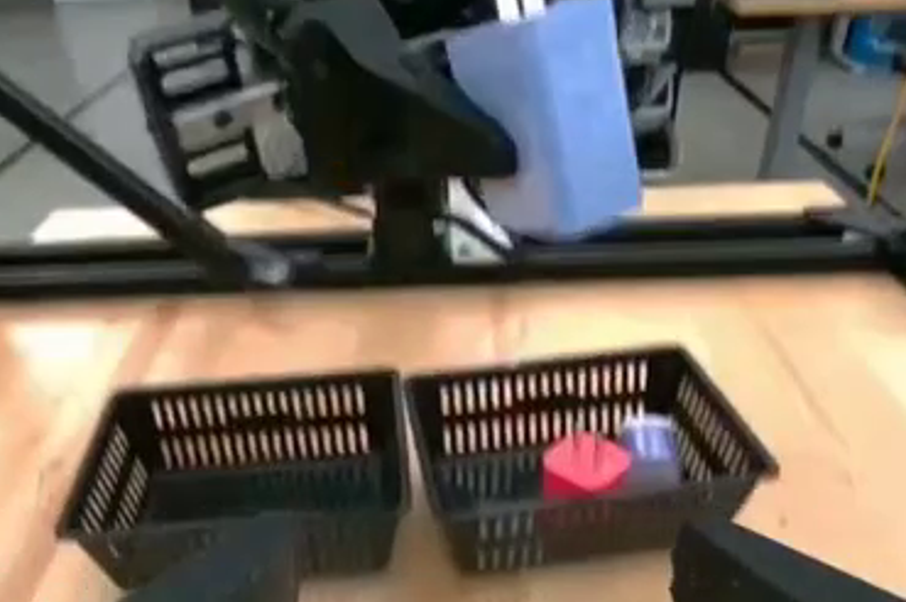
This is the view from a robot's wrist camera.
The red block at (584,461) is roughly 4 centimetres across.
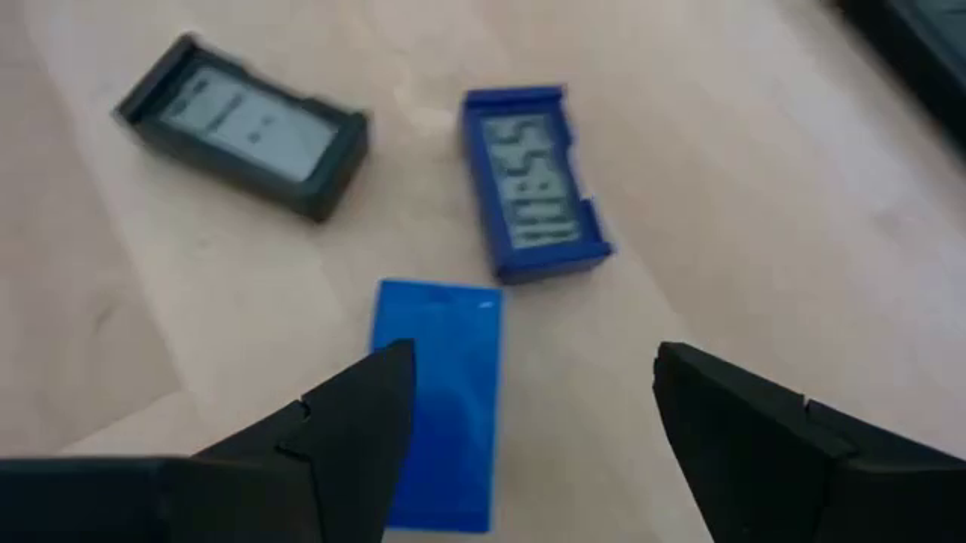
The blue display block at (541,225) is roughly 3 centimetres across.
